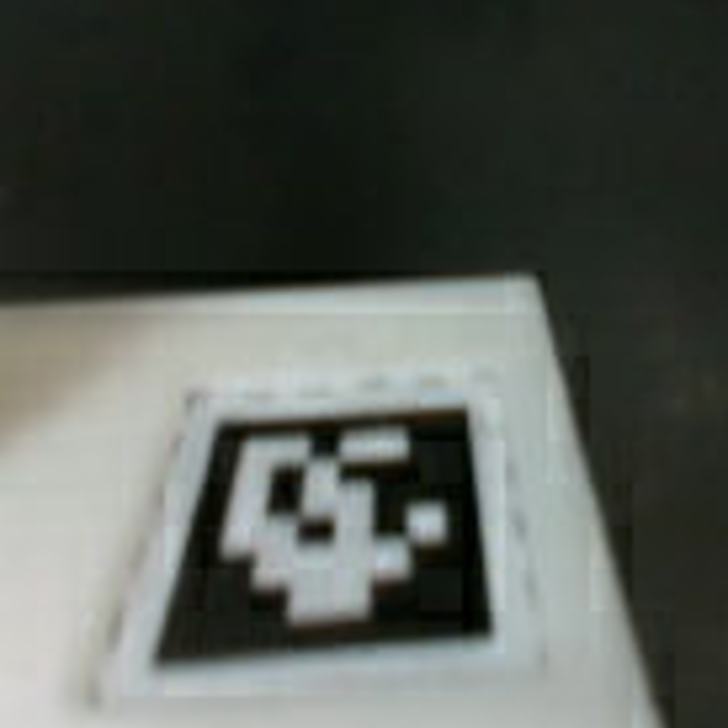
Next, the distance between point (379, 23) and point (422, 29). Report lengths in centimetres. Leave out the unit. 0.6
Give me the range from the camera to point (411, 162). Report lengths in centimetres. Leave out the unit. 12.4
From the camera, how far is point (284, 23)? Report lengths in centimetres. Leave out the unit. 11.9
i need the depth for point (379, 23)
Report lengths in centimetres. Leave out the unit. 11.9
